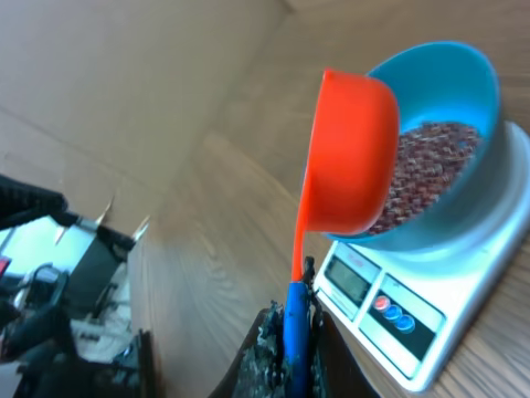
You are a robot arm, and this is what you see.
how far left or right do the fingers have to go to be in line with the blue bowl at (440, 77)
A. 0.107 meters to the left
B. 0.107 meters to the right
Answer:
B
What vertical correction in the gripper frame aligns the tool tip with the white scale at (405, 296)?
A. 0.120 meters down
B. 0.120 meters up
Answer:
A
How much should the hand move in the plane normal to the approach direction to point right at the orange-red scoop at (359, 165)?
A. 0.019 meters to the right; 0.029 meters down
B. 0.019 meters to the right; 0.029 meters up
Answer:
B
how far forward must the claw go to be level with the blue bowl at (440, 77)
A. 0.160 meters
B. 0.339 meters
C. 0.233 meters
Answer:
C
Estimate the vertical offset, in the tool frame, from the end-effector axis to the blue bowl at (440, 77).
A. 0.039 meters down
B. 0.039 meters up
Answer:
B
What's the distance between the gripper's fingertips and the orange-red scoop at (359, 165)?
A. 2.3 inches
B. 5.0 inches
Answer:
A
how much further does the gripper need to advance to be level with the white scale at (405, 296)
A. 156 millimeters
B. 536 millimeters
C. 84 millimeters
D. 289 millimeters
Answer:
A
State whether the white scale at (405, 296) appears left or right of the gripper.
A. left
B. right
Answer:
B
